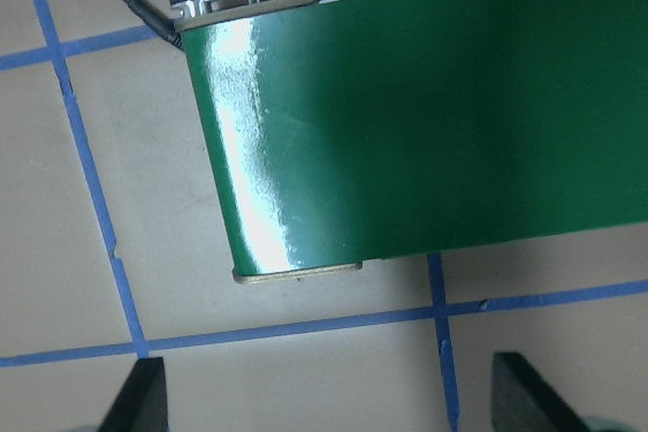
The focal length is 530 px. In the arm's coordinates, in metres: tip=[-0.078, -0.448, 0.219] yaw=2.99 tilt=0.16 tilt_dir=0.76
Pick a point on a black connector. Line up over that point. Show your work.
Black connector: pixel (162, 25)
Where the gripper would land: (331, 208)
Offset right in the picture ≈ -0.114 m
Offset up in the picture ≈ 0.108 m
Picture right, in the arm's axes = (cos(yaw), sin(yaw)) = (cos(2.99), sin(2.99)) = (-0.989, 0.151)
Picture up, in the arm's axes = (-sin(yaw), cos(yaw)) = (-0.151, -0.989)
Move = offset right × picture right + offset up × picture up = -0.114 × (-0.989, 0.151) + 0.108 × (-0.151, -0.989) = (0.096, -0.124) m
Target = tip + move = (-0.078, -0.448) + (0.096, -0.124) = (0.018, -0.572) m
Distance to move = √(0.096² + (-0.124)²) = 0.157 m
Lined up already (within 0.02 m)? 0.157 ≥ 0.02, so no
